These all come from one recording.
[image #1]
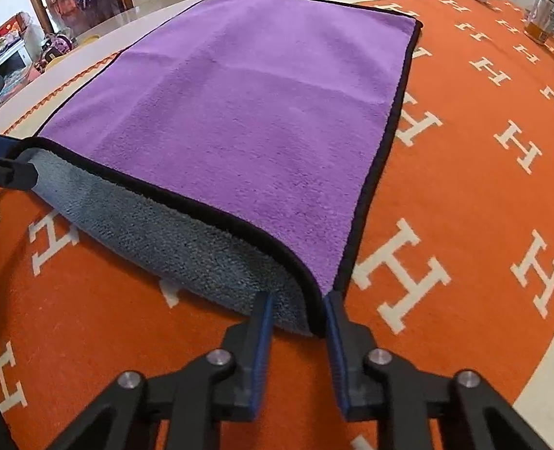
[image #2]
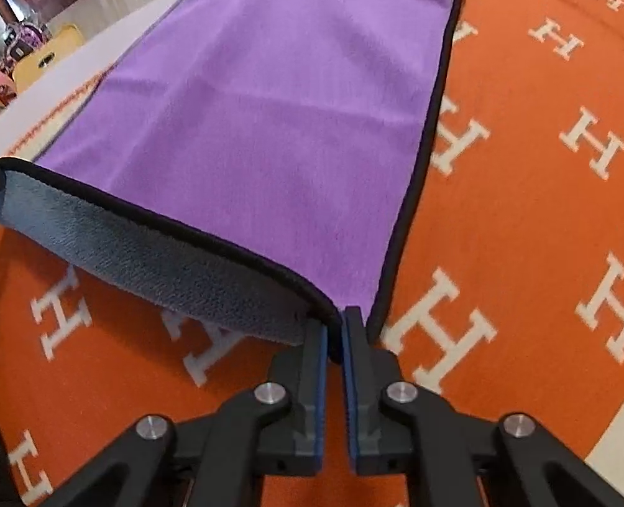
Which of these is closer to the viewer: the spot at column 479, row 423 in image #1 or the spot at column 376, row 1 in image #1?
the spot at column 479, row 423 in image #1
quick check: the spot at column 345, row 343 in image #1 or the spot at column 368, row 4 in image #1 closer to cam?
the spot at column 345, row 343 in image #1
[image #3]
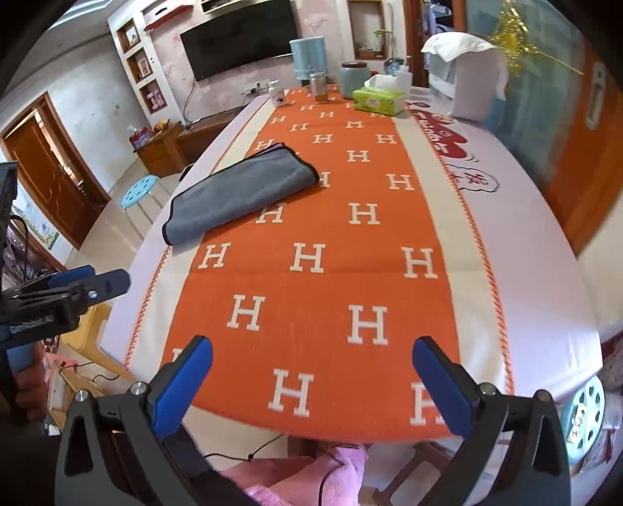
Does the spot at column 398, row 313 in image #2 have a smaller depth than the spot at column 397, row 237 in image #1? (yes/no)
no
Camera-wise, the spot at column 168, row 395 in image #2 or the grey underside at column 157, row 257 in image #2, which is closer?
the grey underside at column 157, row 257 in image #2
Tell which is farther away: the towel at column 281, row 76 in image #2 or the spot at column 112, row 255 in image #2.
the towel at column 281, row 76 in image #2
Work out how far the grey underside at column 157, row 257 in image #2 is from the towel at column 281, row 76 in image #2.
16.4 cm
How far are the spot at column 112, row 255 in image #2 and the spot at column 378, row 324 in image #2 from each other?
12.6 cm
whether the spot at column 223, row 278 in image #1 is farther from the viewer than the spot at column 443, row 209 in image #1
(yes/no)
no
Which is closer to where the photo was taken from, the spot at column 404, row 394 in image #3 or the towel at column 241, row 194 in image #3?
the spot at column 404, row 394 in image #3
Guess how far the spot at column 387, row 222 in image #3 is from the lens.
33.7 cm
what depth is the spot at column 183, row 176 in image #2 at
22.1 cm
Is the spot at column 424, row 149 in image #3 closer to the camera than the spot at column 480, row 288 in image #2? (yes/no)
no
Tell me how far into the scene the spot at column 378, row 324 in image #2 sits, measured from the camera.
17.3 cm
